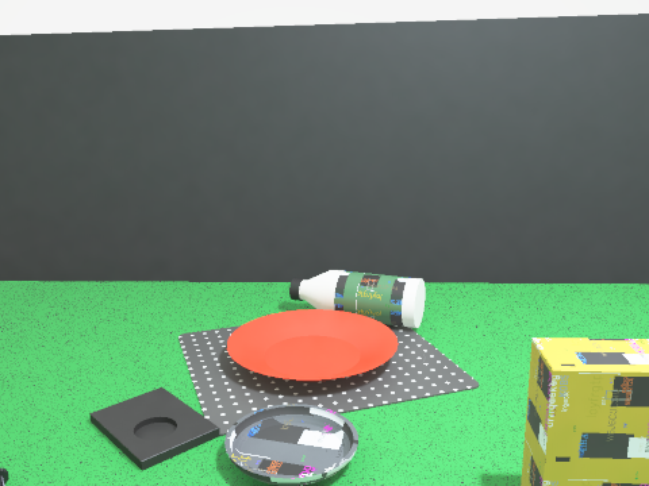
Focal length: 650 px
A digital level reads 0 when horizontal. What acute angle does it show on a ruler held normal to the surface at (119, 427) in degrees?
90°
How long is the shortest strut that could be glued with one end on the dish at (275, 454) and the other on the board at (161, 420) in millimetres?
20mm
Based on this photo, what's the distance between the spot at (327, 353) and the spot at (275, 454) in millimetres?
205mm
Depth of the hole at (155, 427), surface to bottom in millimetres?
6mm
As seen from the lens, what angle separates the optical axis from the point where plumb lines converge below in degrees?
75°
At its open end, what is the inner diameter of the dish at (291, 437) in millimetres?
104mm
